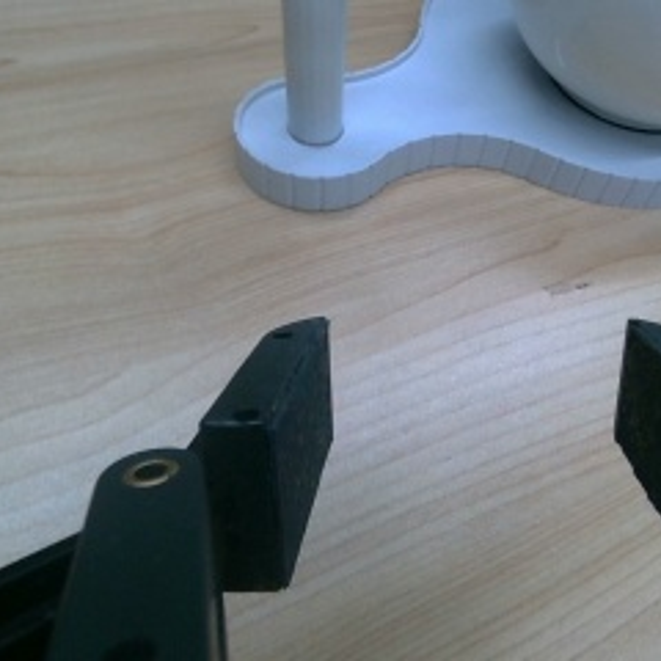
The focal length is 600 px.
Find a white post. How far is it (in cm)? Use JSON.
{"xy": [323, 81], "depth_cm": 19.7}
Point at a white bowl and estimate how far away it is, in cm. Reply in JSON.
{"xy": [648, 59], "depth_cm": 19.5}
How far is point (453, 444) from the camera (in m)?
0.177
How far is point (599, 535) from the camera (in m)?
0.169
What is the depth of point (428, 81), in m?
0.245
